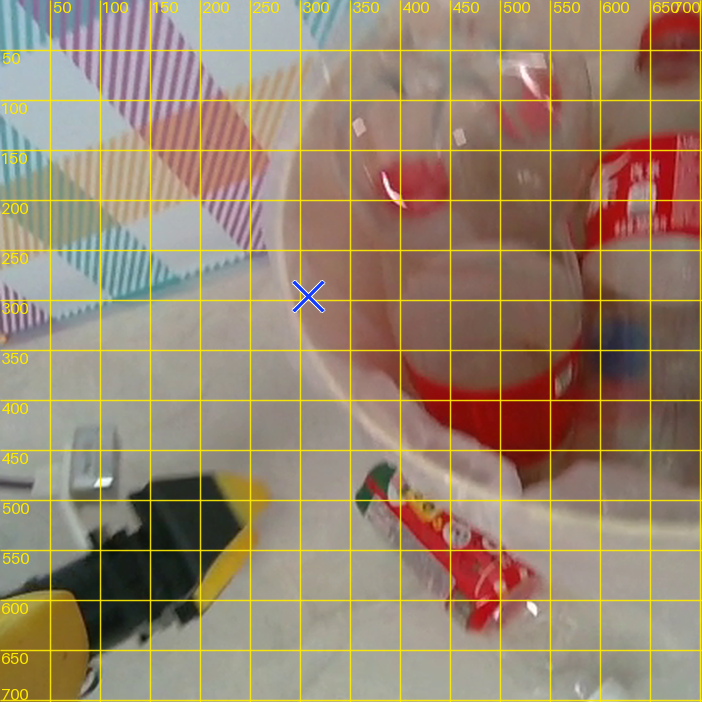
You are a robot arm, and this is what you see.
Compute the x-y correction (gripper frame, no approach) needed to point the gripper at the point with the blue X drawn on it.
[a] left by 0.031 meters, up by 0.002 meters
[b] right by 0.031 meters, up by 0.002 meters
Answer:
[a] left by 0.031 meters, up by 0.002 meters
